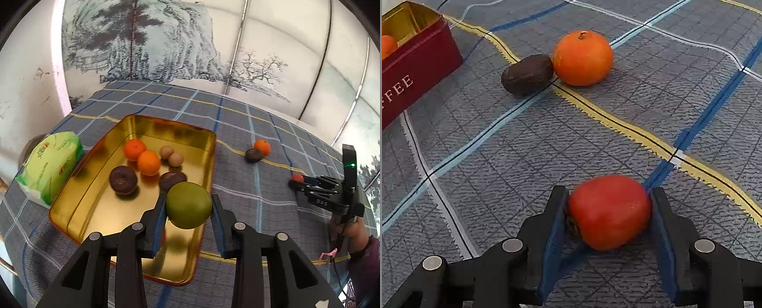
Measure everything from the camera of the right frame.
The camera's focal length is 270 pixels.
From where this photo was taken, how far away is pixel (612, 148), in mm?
around 153 millimeters
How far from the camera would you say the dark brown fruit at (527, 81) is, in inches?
around 6.8 inches
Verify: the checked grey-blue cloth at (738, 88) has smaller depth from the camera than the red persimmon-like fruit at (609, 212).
no
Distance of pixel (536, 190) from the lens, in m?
around 0.146 meters
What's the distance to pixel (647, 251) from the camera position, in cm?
around 11.6 centimeters
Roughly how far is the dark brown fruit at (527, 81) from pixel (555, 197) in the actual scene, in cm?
around 9.1 centimeters
